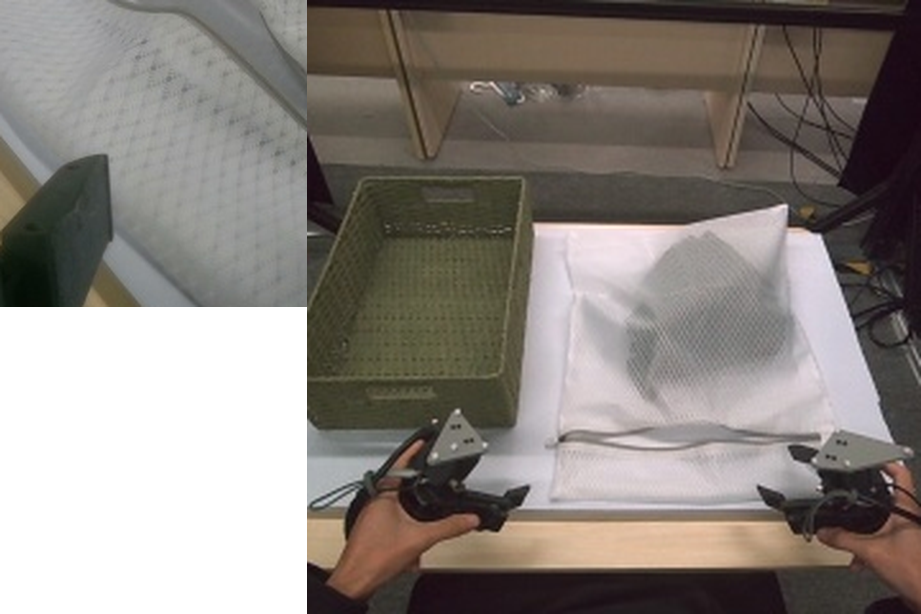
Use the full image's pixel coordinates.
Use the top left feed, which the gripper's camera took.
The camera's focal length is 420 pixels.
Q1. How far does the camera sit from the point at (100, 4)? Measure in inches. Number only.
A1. 7.9

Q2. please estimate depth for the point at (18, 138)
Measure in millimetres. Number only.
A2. 176

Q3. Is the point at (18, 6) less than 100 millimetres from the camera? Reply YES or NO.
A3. NO

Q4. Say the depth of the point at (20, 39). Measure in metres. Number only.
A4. 0.191

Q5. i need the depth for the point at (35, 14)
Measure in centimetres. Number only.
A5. 20.0

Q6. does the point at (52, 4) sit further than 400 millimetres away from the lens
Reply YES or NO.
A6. NO

